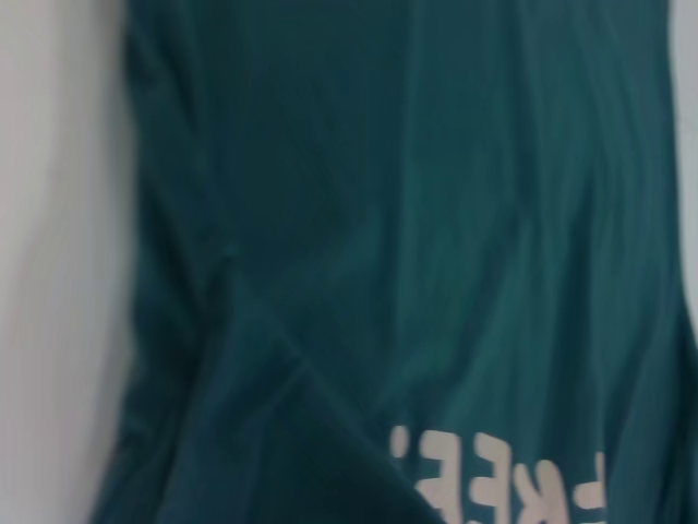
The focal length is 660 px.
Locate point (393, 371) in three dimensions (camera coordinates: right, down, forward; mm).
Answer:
(22, 46, 287)

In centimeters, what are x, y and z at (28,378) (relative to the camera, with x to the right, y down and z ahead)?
(-8.9, 3.2, 19.1)

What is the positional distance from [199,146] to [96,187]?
0.133ft

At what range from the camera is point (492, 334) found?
34.3 cm

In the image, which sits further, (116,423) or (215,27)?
(215,27)

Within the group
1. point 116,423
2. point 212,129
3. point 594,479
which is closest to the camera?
point 116,423

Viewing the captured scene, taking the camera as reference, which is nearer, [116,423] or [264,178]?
[116,423]

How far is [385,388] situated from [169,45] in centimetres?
15.9

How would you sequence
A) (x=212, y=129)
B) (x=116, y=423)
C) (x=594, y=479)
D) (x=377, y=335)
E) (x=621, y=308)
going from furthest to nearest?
(x=621, y=308), (x=594, y=479), (x=377, y=335), (x=212, y=129), (x=116, y=423)

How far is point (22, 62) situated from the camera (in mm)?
206

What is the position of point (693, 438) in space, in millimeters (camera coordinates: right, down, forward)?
(239, 117, 457)

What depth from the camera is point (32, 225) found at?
0.654ft

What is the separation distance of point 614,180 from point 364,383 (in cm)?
29.5

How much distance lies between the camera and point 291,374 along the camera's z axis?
0.244 meters

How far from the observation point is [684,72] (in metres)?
0.635

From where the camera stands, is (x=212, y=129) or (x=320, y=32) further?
(x=320, y=32)

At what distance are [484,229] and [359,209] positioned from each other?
0.312 ft

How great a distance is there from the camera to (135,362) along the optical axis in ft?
0.699

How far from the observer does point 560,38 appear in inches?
18.03

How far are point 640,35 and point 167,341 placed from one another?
1.673 ft

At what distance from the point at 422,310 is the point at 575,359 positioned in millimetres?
127

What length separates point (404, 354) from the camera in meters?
0.294

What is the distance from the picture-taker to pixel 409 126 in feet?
1.076
